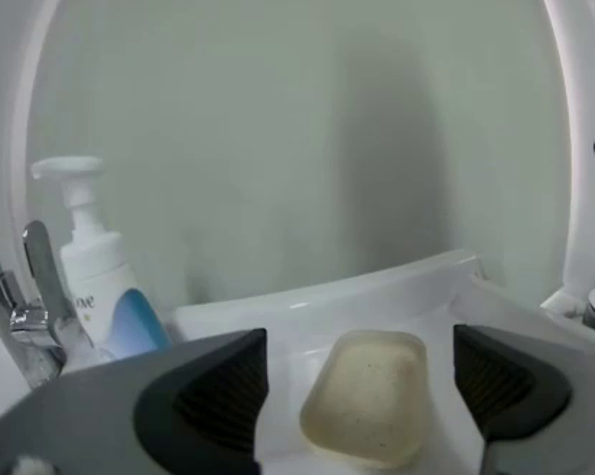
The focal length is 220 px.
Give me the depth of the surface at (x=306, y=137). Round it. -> About 31 centimeters.
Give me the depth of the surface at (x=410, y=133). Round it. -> About 31 centimeters.
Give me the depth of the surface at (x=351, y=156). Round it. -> About 32 centimeters.
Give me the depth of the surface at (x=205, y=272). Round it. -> About 34 centimeters.
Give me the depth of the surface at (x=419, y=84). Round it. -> About 29 centimeters.
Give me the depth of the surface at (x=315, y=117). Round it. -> About 30 centimeters.
